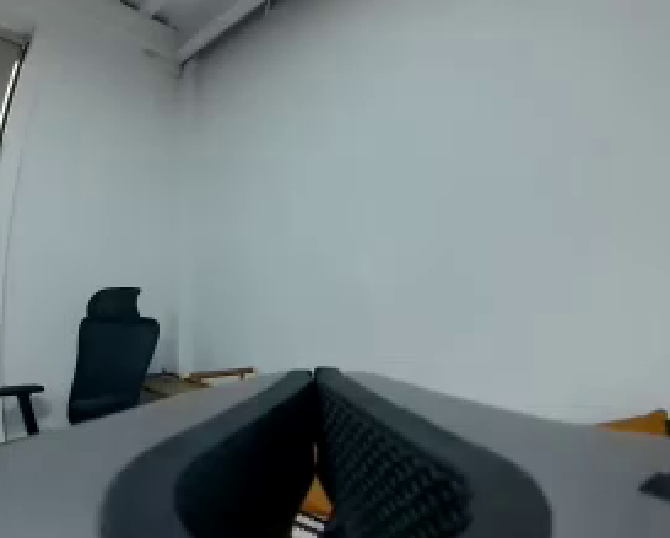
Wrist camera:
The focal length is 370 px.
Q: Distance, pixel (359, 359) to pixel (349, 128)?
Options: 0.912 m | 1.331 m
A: 0.912 m
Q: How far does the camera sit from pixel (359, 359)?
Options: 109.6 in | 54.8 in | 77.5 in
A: 54.8 in
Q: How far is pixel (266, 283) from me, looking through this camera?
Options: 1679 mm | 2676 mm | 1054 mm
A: 1679 mm
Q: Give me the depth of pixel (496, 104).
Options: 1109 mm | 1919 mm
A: 1109 mm
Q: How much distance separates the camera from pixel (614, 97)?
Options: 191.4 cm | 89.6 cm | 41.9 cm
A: 89.6 cm
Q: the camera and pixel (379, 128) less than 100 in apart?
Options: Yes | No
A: Yes
